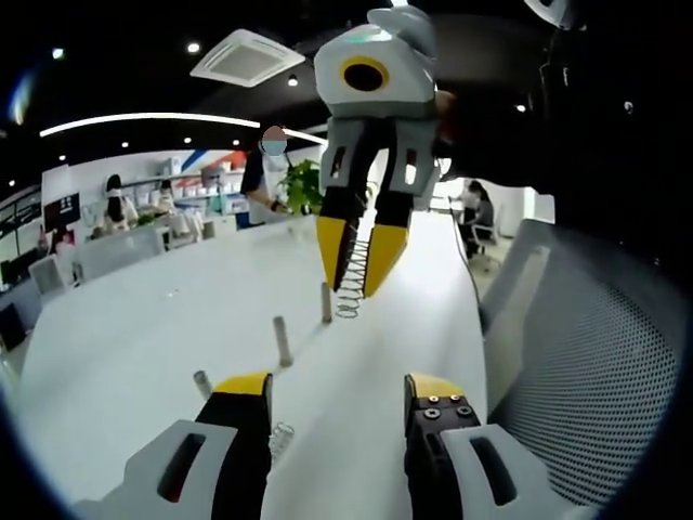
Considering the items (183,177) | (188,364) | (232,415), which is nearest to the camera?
(232,415)

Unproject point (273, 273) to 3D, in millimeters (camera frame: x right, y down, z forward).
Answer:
(-169, 12, 535)

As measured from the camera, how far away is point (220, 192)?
12.479ft

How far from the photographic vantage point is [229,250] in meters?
0.78

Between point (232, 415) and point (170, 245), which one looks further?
point (170, 245)

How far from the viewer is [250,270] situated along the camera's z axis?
561 millimetres

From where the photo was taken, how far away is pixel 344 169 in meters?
0.15

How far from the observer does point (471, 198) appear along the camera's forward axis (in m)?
2.92

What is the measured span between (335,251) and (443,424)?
0.375ft

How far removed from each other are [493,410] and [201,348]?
36.2cm

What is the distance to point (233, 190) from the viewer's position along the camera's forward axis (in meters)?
4.30

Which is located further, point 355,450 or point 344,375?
point 344,375

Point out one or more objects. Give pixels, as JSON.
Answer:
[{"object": "near-upright spring", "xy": [350, 285]}]

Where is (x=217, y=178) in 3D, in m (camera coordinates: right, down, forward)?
(-2.479, -1.770, 3.766)

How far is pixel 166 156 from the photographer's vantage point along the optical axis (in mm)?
3147

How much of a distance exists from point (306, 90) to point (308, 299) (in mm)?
3886

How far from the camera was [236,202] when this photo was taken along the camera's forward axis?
4213 mm

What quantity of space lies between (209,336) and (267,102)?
4155mm
